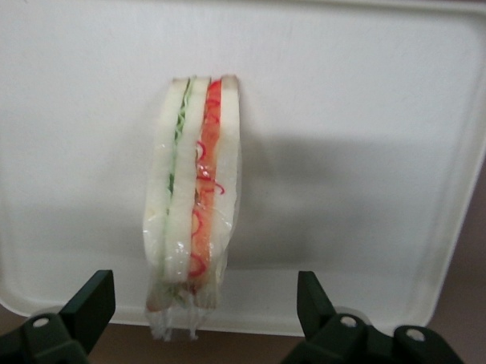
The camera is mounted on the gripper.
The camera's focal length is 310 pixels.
> If the end effector travels 14 cm straight along where it's pointed, does it stop short of the tray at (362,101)? (Y/N)
N
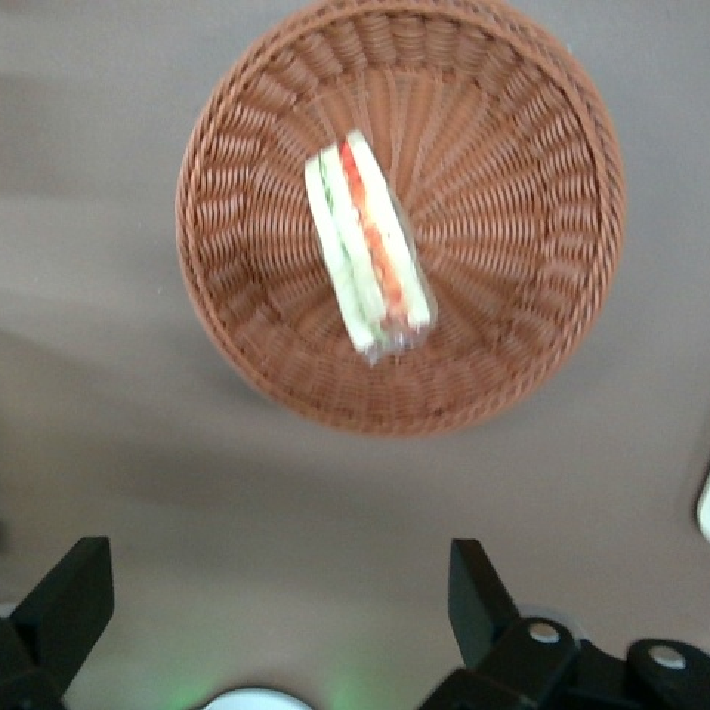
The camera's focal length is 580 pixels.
> If the end effector travels 48 cm straight along where it's pointed, does it stop short of the basket weave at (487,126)? (Y/N)
N
